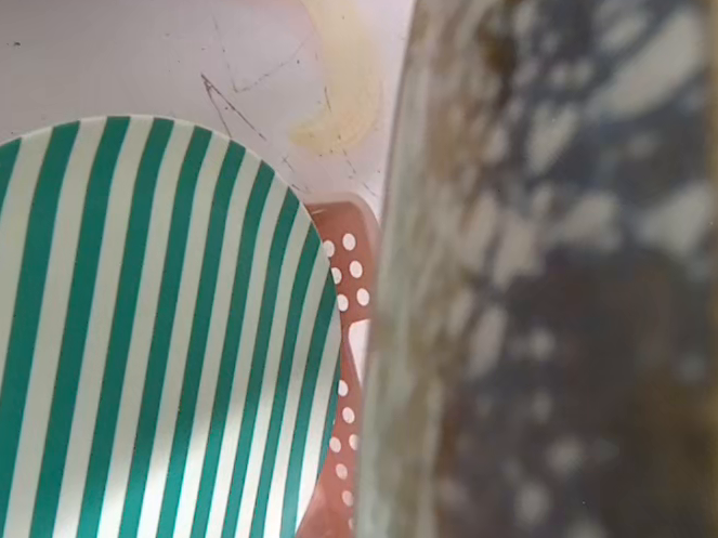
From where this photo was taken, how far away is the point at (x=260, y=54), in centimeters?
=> 46.4 centimeters
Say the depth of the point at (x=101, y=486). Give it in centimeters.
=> 30.5 centimeters
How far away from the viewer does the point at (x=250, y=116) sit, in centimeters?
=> 45.0 centimeters
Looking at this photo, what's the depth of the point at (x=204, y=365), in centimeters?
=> 33.2 centimeters
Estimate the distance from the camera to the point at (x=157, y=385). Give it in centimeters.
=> 31.5 centimeters
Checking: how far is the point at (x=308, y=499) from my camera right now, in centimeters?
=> 40.4 centimeters
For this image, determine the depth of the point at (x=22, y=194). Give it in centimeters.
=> 25.5 centimeters
